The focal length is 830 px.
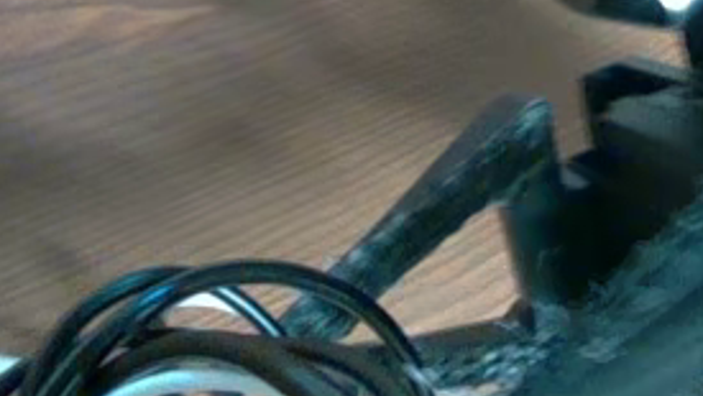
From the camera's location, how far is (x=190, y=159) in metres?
0.334

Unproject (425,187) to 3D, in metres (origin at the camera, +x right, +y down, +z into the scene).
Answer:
(0.016, -0.002, 0.178)

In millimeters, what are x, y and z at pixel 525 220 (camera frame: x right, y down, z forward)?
(38, 5, 178)

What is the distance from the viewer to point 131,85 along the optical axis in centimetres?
33.7

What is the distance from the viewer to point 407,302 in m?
0.350

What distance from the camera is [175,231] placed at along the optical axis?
1.054 feet

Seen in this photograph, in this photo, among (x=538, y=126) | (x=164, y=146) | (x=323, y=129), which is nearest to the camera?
(x=538, y=126)

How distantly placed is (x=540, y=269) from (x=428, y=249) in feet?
0.083

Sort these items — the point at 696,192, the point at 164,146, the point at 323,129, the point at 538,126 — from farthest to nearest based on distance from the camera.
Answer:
the point at 323,129
the point at 164,146
the point at 538,126
the point at 696,192

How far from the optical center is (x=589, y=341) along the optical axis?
0.344ft

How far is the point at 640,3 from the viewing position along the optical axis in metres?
0.125

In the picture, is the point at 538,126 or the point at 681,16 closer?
the point at 681,16

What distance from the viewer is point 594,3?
0.137 meters

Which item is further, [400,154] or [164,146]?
[400,154]

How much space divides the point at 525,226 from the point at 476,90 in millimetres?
240

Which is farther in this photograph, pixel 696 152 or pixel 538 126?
pixel 538 126

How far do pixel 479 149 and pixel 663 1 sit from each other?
6.1 centimetres

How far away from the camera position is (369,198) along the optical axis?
361 millimetres

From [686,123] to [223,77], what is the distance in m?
0.244

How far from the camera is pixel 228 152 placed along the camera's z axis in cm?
34.2

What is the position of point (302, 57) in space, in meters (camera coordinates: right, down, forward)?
(-0.019, -0.059, 0.374)

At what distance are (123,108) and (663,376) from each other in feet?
0.887

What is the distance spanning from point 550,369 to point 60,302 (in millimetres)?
225
